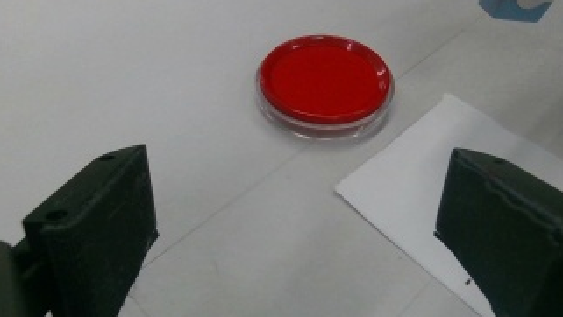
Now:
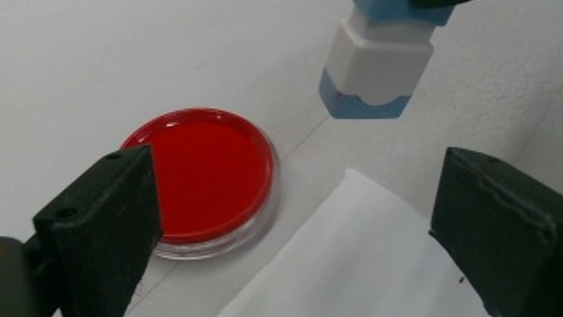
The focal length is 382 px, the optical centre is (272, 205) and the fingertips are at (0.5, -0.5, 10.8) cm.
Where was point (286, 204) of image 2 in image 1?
[395, 113]
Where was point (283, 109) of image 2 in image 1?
[400, 42]
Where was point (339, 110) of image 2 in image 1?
[497, 12]
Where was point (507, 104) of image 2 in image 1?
out of view
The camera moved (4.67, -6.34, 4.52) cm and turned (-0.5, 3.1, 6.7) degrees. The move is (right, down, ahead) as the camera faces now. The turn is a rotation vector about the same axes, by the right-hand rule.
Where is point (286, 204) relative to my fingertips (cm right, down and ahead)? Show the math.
In image 1: (395, 113)
Lens distortion: small
Corrected for the turn = (395, 113) rotated by (0.5, -3.1, -6.7) degrees = (361, 99)
Shift in y = 99 - 204 = -105 px
Pixels from centre = 99 - 205 = -106 px
Depth = (focal length * move down - pixels from centre * move ahead) / shift = (382 * (-6.34) - (-106) * 4.52) / (-105) = (-2421.88 - (-479.12)) / (-105) = -1942.76 / (-105) = 18.5 cm
Right of the camera = (x - centre x) * depth / focal length = (286 - 272) * 18.5 / 382 = 0.7 cm
Down from the camera = (y - centre y) * depth / focal length = (204 - 205) * 18.5 / 382 = 0.0 cm
From the fingertips = (right, down, depth) - fingertips = (0.7, 0.0, 18.5) - (0.5, -0.5, 10.8) = (0.2, 0.5, 7.7) cm
If I closed now, would that point be between the fingertips? no
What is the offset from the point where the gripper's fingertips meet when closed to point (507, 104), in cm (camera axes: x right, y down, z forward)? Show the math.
In image 1: out of view, so can't triangulate
Depth ~ 21.4 cm
Right of the camera = (x - centre x) * depth / focal length = (507 - 272) * 21.4 / 382 = 13.2 cm
Down from the camera = (y - centre y) * depth / focal length = (104 - 205) * 21.4 / 382 = -5.7 cm
From the fingertips = (right, down, depth) - fingertips = (13.2, -5.7, 21.4) - (0.5, -0.5, 10.8) = (12.7, -5.2, 10.6) cm
If I closed now, would that point be between the fingertips? no
